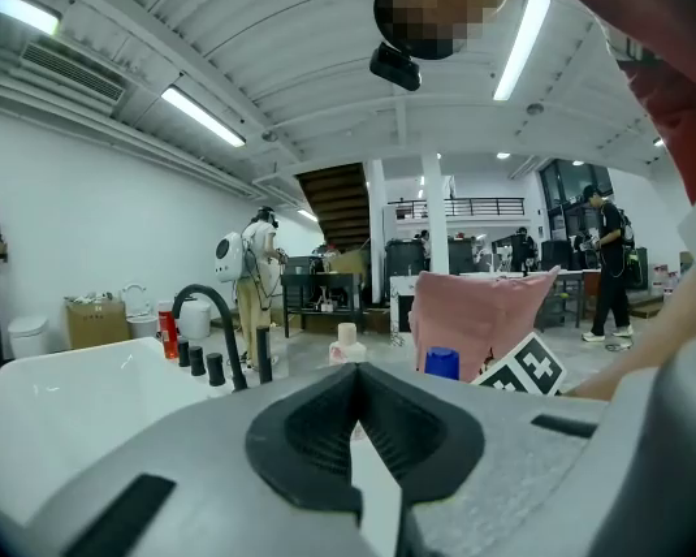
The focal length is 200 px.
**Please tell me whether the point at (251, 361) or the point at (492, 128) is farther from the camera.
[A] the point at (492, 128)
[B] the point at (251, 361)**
[A]

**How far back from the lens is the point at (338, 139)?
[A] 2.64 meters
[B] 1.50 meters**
[A]

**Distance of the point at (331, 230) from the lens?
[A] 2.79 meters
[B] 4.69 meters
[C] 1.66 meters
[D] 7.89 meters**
[B]

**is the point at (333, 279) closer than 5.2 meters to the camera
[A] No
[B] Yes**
[B]

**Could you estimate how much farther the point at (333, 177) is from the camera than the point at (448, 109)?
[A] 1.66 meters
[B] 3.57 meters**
[A]

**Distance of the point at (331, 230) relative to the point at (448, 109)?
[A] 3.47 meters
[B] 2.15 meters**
[A]

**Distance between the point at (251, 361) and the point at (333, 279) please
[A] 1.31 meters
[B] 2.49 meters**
[A]

